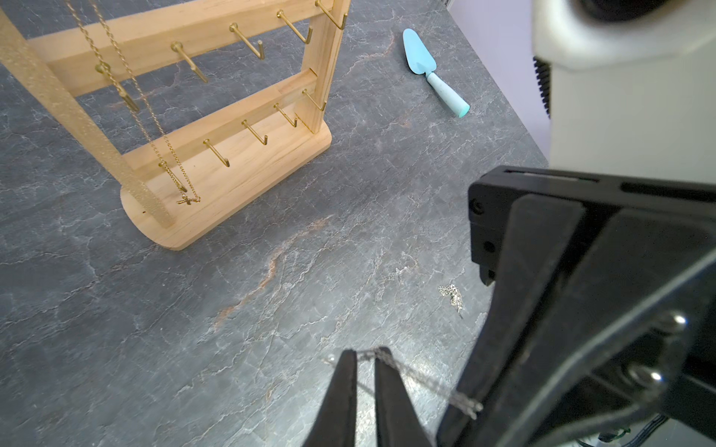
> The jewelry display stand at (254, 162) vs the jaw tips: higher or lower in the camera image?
higher
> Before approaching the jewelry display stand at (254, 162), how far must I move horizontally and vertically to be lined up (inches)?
5.3 left, 0.2 up
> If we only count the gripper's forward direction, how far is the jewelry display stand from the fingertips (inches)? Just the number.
9.9
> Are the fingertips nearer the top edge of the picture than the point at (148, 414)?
yes
